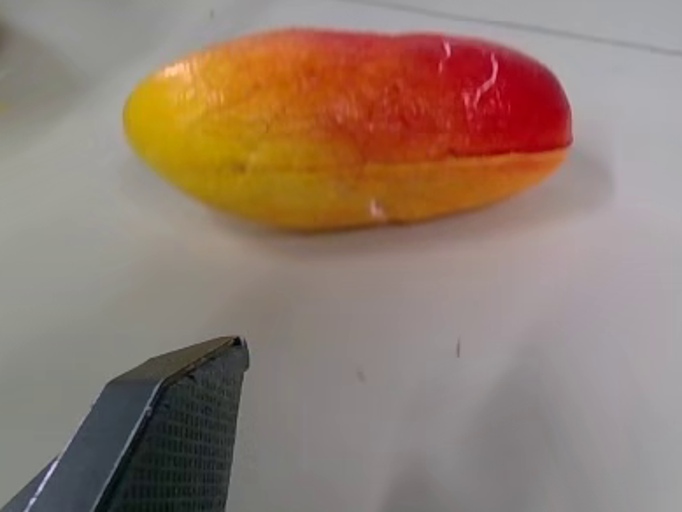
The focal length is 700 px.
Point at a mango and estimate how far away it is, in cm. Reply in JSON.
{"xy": [348, 127], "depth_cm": 16.7}
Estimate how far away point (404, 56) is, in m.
0.175
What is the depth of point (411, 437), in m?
0.146
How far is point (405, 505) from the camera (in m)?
0.134
